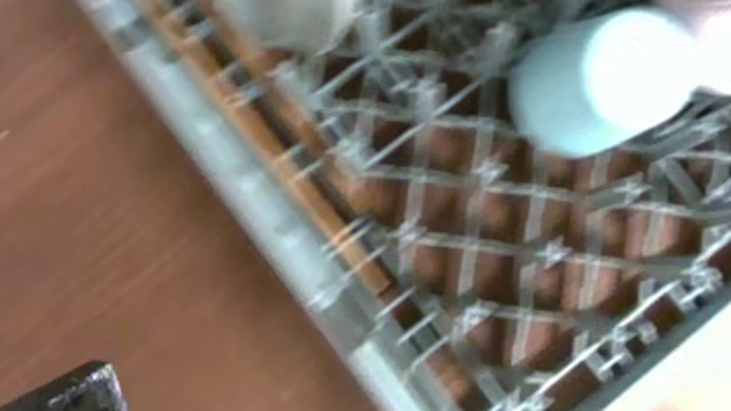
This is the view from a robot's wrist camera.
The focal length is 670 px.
The actual distance between the surface at (239, 52) and the surface at (387, 167) is close to 11.9 cm.
In this image, the depth of the surface at (563, 387) is roughly 40.7 cm.
The distance from the camera to the surface at (128, 177) is 45.2 cm.
Seen from the camera, the surface at (11, 48) lies at a depth of 46.5 cm.
Seen from the camera, the surface at (290, 132) lies at a depth of 42.7 cm.
